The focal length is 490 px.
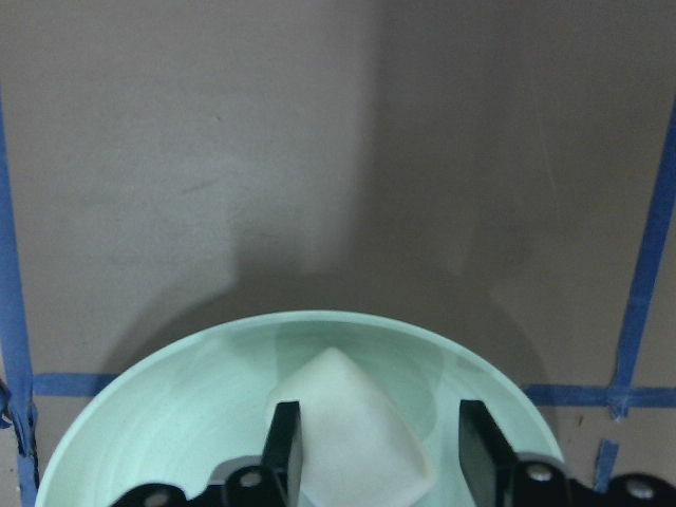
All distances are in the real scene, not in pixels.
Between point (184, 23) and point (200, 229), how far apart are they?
0.221 feet

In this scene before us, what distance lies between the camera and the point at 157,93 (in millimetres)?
162

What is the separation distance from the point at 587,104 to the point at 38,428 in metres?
0.237

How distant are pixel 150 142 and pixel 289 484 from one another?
11.7 centimetres

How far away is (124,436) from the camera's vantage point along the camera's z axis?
0.586ft

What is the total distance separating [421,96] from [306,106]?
0.130 feet

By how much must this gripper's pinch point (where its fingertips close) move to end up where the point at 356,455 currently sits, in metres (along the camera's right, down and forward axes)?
(-0.007, 0.010, 0.004)

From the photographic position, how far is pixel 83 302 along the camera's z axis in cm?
17.7

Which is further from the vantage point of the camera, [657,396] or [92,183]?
[657,396]

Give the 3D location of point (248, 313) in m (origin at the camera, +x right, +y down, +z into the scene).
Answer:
(-0.034, 0.022, 0.183)

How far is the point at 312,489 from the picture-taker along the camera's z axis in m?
0.168

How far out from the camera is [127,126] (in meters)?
0.164

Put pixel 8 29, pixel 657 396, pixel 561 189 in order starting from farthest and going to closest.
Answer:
pixel 657 396, pixel 561 189, pixel 8 29

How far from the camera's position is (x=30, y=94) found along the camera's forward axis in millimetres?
159

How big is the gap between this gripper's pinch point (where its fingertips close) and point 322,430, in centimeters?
2.0

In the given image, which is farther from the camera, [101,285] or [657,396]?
[657,396]

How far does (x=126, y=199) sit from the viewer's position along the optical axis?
0.556 ft

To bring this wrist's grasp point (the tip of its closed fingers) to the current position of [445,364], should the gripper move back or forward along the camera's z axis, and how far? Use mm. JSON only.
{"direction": "forward", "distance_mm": 21}

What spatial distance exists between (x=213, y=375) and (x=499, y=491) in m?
0.105

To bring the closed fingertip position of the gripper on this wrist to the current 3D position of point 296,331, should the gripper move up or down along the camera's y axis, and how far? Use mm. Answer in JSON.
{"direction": "up", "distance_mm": 30}

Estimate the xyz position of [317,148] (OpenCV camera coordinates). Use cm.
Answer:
(-0.8, -3.7, 17.0)

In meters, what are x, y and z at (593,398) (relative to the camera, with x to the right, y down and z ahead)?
(0.105, 0.060, 0.205)

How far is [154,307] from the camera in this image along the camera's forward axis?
0.588ft

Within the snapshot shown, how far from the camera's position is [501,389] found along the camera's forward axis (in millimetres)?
179

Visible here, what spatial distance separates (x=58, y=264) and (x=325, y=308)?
9.6cm

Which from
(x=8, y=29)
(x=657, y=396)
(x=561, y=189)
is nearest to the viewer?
(x=8, y=29)
